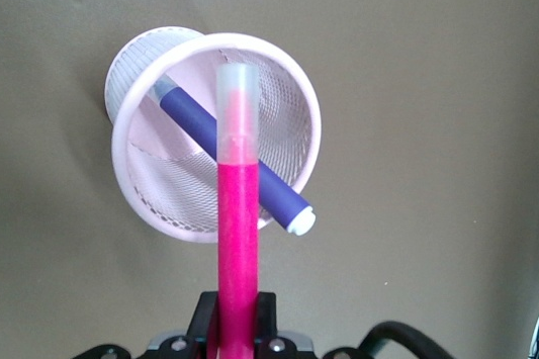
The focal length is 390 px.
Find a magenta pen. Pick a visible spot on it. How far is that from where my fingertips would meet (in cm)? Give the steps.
Where the fingertips would meet: at (239, 317), depth ≈ 16.4 cm
Magenta pen: at (237, 147), depth ≈ 14.0 cm
Ahead = object depth - fingertip depth = 14.0 - 16.4 = -2.4 cm
Right of the fingertips ≈ 0.1 cm
Down from the fingertips ≈ -7.0 cm
Total distance = √(ahead² + right² + down²) = √((-2.4)² + 0.1² + (-7.0)²) = 7.4 cm
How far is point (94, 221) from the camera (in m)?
0.250
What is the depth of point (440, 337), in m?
0.520
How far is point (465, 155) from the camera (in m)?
0.391
